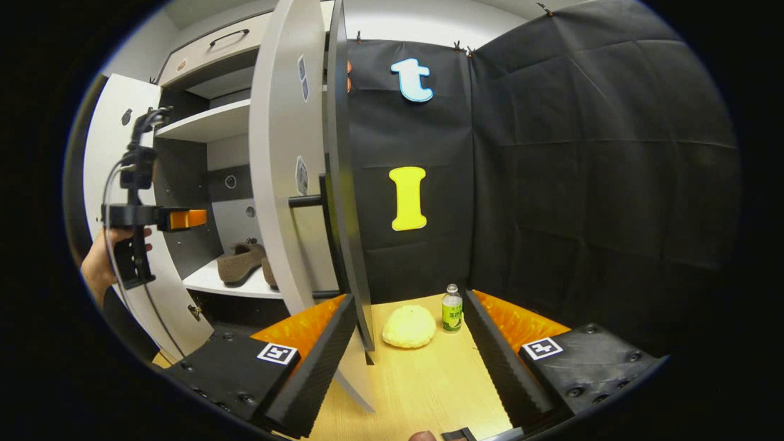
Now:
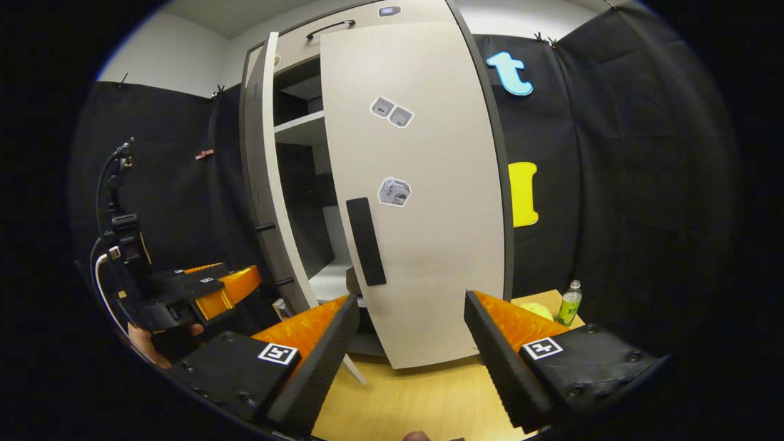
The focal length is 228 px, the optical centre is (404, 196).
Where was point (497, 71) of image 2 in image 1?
[399, 76]
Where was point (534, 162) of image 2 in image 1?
[423, 167]
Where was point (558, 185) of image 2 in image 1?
[449, 190]
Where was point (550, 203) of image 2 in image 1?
[439, 208]
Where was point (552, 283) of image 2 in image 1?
[448, 286]
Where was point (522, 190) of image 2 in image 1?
[408, 195]
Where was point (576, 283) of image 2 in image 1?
[452, 287]
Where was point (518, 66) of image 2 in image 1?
[423, 73]
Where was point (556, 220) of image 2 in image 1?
[446, 225]
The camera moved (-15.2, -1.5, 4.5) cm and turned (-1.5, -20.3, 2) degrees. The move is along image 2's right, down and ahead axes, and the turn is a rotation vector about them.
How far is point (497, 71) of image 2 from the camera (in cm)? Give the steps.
Same point in image 1: (399, 76)
Lens distortion: too large to triangulate
Estimated depth ≈ 87.2 cm
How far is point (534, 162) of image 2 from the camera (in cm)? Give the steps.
Same point in image 1: (423, 167)
Lens distortion: too large to triangulate
Estimated depth ≈ 91.8 cm
